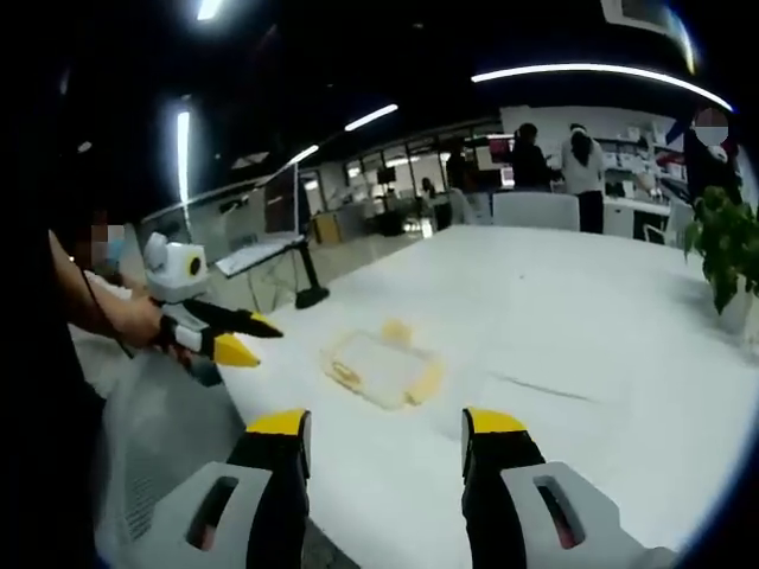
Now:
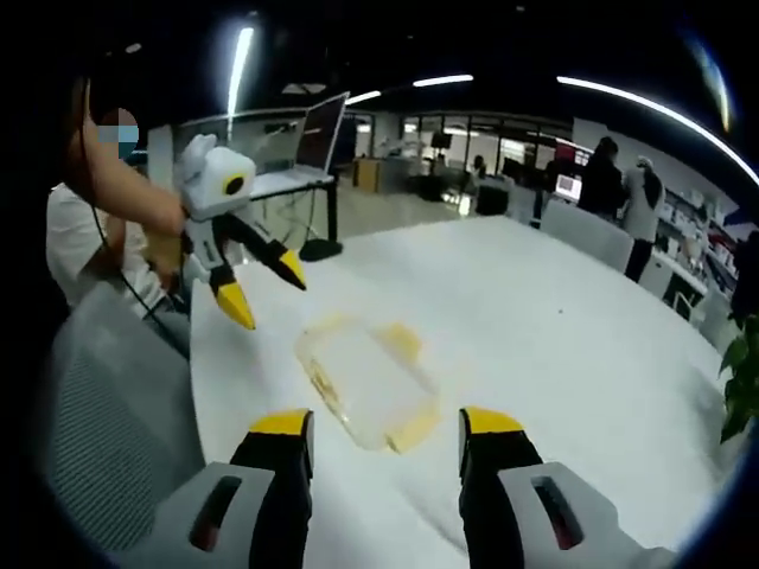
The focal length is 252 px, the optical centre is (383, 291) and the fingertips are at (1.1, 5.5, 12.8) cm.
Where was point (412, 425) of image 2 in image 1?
[422, 384]
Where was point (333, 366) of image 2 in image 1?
[350, 363]
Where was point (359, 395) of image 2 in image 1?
[377, 377]
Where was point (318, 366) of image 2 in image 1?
[339, 365]
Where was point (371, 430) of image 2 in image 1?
[392, 397]
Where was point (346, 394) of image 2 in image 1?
[366, 377]
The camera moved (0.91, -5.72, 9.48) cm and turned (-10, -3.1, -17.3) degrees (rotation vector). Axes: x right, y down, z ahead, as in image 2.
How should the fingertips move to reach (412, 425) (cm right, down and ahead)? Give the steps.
In image 1: (422, 384)
Lens distortion: too large to triangulate
Depth: about 22.6 cm
Right of the camera: about 2.9 cm
Down from the camera: about 13.5 cm
Offset = (right, down, depth) - fingertips = (2.9, 13.5, 22.6) - (1.1, 5.5, 12.8) = (1.8, 8.0, 9.8) cm
Would the fingertips close on that exact spot? no
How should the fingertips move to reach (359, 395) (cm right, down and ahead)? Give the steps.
In image 1: (377, 377)
Lens distortion: small
Corrected for the turn = (377, 377) rotated by (10, 3.1, 17.3) degrees = (373, 327)
Disparity in y = 327 - 395 = -68 px
Pixels from centre = 327 - 291 = 36 px
Depth = (focal length * move down - pixels from centre * move ahead) / disparity = (252 * (-5.72) - 36 * 9.48) / (-68) = (-1441.44 - 341.28) / (-68) = -1782.72 / (-68) = 26.2 cm
Right of the camera: about -2.6 cm
Down from the camera: about 11.5 cm
Offset = (right, down, depth) - fingertips = (-2.6, 11.5, 26.2) - (1.1, 5.5, 12.8) = (-3.7, 6.0, 13.4) cm
Would the fingertips close on that exact spot? no
